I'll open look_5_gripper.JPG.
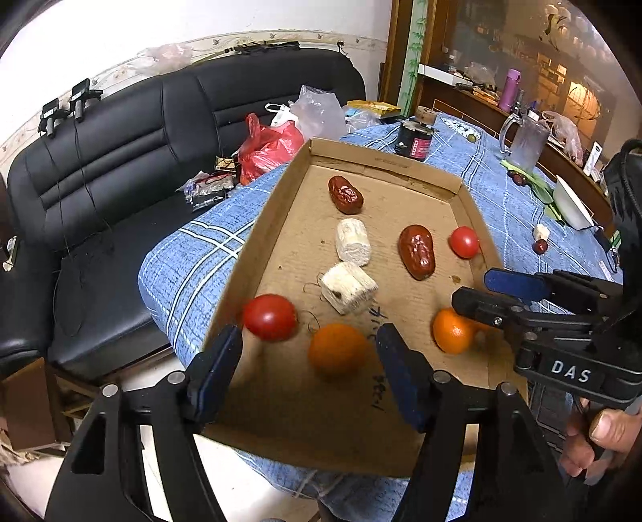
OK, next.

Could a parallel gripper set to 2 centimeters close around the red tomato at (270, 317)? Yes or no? No
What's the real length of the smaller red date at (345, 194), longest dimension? 4.4 centimeters
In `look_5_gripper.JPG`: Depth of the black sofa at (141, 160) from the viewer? 71.1 centimeters
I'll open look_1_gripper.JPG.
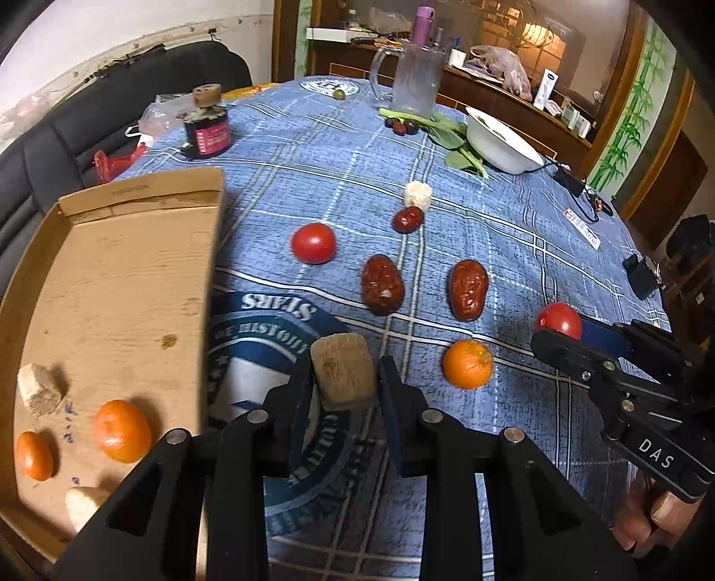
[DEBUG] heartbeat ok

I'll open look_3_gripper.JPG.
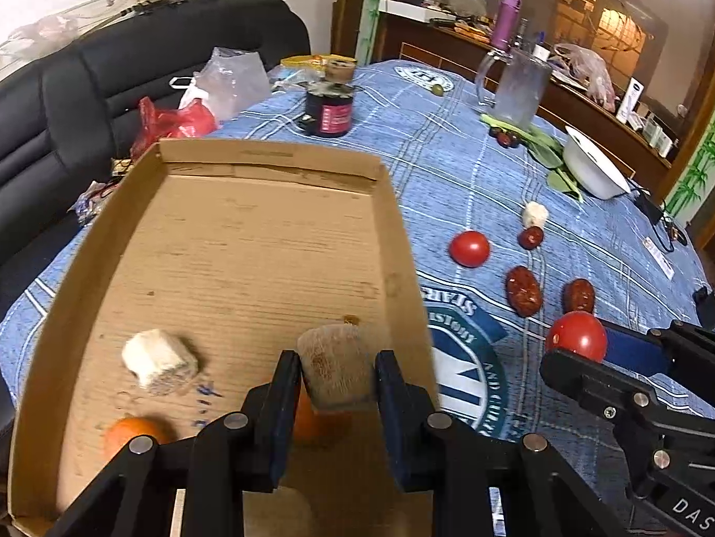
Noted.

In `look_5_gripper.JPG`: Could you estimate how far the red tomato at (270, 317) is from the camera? 13.6 centimeters
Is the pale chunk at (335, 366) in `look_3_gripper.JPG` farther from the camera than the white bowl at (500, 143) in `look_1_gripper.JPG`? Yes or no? No
